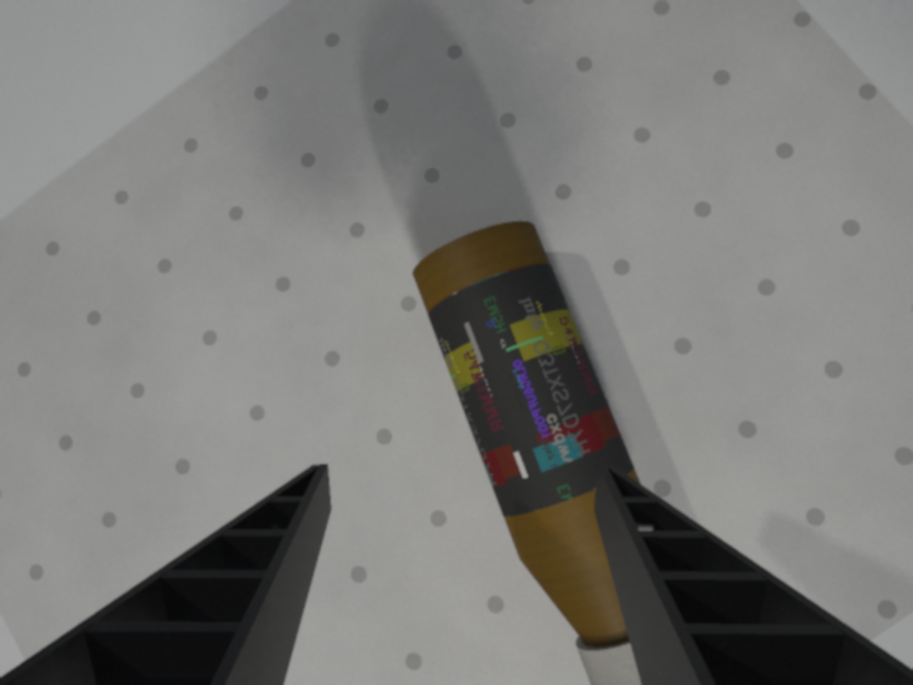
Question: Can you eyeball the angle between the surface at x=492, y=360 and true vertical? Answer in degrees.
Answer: 73°

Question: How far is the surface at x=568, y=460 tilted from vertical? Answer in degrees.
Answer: 81°

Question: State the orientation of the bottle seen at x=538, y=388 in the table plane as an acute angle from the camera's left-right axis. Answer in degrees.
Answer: 69°

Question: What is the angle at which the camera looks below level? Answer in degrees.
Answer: 80°

